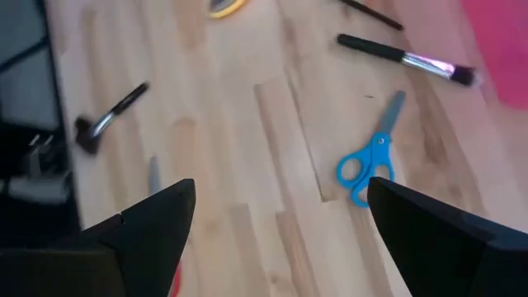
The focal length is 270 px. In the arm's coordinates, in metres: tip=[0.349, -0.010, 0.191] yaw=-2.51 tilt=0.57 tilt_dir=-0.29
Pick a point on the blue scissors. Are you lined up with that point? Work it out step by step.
Blue scissors: at (367, 162)
Going straight down, the gripper lands at: (338, 178)
Gap right in the image ≈ 0.031 m
Gap up in the image ≈ 0.017 m
Image right, in the arm's axes = (cos(yaw), sin(yaw)) = (cos(-2.51), sin(-2.51)) = (-0.807, -0.590)
Image up, in the arm's axes = (-sin(yaw), cos(yaw)) = (0.590, -0.807)
Move = gap right × image right + gap up × image up = 0.031 × (-0.807, -0.590) + 0.017 × (0.590, -0.807) = (-0.015, -0.032) m
Target = tip + move = (0.349, -0.010) + (-0.015, -0.032) = (0.334, -0.042) m
Distance to move = √((-0.015)² + (-0.032)²) = 0.035 m
Lined up (within 0.02 m)? 0.035 ≥ 0.02, so no
